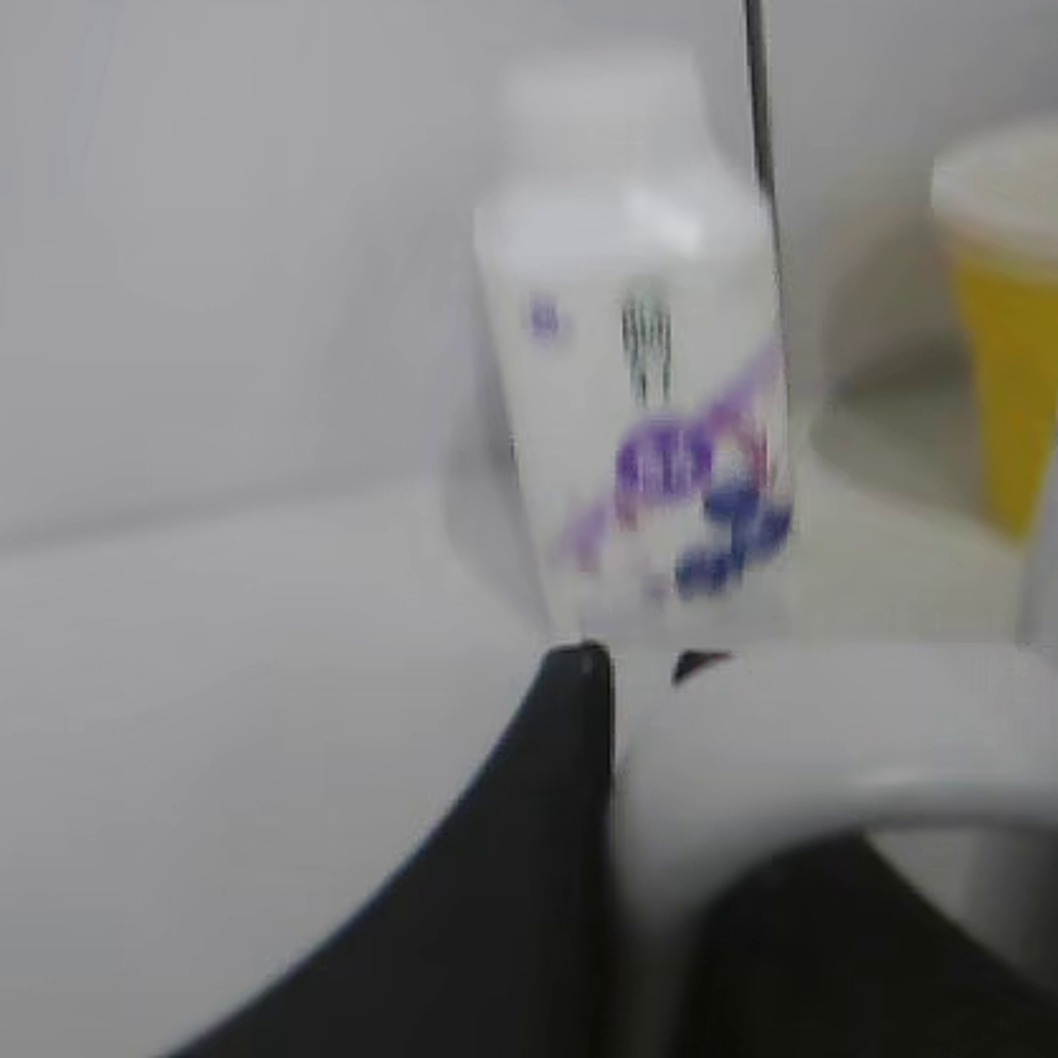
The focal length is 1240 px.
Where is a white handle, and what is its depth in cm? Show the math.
Pixel: (775, 753)
Endpoints: (619, 895), (1054, 674)
Span in the image = sqrt((1054 - 619)**2 + (895 - 674)**2) = 488 px
Actual span ~ 3.1 cm
Distance from the camera = focal length * actual span / span in the image = 1240 * 3.1 / 488 = 7.9 cm
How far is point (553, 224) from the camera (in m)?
0.229
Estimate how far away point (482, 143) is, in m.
0.310
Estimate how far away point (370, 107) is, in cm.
30.1
